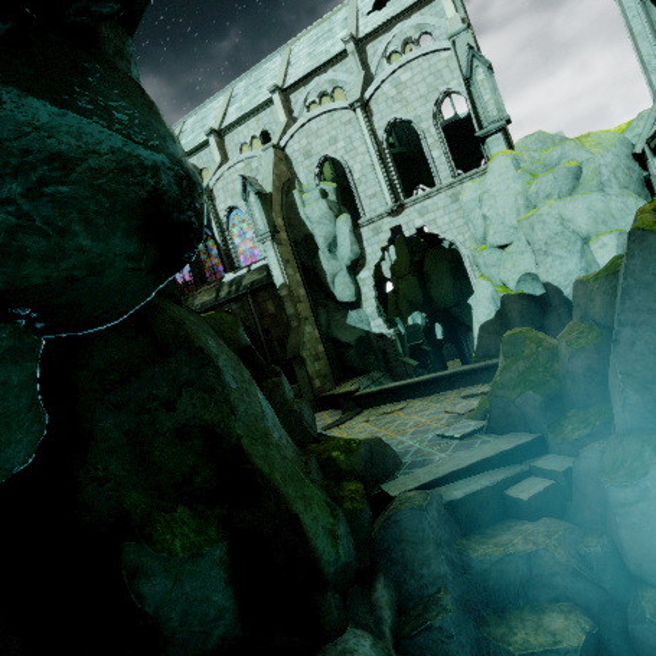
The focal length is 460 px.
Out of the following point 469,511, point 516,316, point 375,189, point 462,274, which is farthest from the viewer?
point 462,274

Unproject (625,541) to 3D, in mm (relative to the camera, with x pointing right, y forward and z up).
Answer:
(4672, 7757, -3355)

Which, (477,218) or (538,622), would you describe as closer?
(538,622)

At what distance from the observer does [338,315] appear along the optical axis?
2706 centimetres

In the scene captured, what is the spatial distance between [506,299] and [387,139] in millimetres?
12431

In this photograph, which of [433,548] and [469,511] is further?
[469,511]

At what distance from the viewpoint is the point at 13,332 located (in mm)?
4761

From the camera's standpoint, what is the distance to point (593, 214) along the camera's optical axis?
51.3 ft

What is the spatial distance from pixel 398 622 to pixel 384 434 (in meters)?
7.45

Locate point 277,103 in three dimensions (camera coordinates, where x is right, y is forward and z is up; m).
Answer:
(-3.49, 30.86, 15.42)

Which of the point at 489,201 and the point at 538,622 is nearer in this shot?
the point at 538,622

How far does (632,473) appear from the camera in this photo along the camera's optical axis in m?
7.67

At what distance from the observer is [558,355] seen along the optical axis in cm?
1085

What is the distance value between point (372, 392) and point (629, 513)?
1281cm

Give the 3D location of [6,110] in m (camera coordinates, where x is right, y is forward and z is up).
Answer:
(-3.23, 4.36, 2.19)

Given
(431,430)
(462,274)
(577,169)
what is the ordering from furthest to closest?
1. (462,274)
2. (577,169)
3. (431,430)

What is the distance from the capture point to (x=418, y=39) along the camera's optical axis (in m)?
27.5

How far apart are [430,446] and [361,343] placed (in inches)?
594

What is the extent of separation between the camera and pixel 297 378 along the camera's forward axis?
78.2ft

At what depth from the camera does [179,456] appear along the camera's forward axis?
690cm

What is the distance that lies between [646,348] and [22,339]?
9.22m

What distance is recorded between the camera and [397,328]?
27353 millimetres

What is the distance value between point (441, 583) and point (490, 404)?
4744 millimetres
